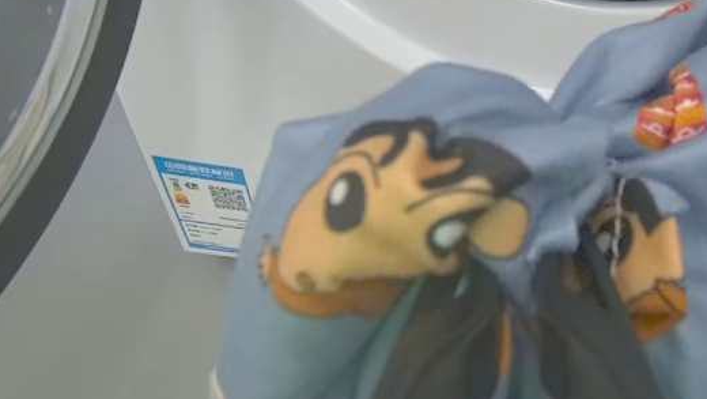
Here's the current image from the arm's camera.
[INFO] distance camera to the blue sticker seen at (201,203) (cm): 53.1
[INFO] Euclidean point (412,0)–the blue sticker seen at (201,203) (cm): 24.3
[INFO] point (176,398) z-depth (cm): 52.7
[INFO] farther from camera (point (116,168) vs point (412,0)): point (116,168)
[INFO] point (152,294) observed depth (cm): 58.2
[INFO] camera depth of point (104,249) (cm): 61.3
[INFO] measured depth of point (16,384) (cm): 54.9
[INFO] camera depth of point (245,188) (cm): 50.6
